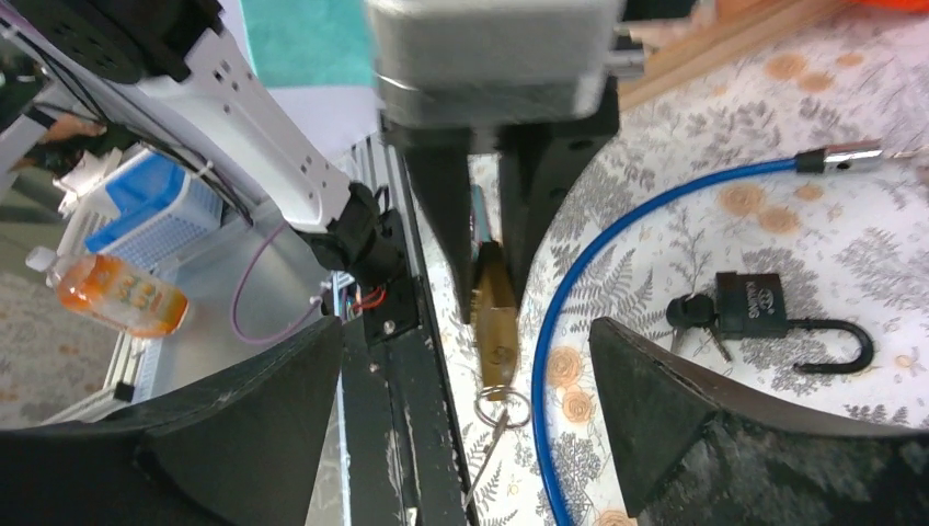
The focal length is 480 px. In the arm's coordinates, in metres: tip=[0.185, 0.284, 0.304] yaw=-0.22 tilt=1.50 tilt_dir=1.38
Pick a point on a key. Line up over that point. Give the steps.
Key: at (504, 415)
Going straight down, the gripper lands at: (630, 491)
Gap right in the picture ~ -0.102 m
Gap up in the picture ~ 0.075 m
Picture right, in the arm's axes = (cos(yaw), sin(yaw)) = (cos(-0.22), sin(-0.22)) = (0.976, -0.218)
Picture up, in the arm's axes = (-sin(yaw), cos(yaw)) = (0.218, 0.976)
Move = gap right * picture right + gap up * picture up = -0.102 * (0.976, -0.218) + 0.075 * (0.218, 0.976) = (-0.083, 0.095) m
Goal = tip + move = (0.185, 0.284) + (-0.083, 0.095) = (0.102, 0.379) m
Distance to move = sqrt((-0.083)**2 + 0.095**2) = 0.126 m
Already lined up (within 0.02 m)? 0.126 >= 0.02, so no
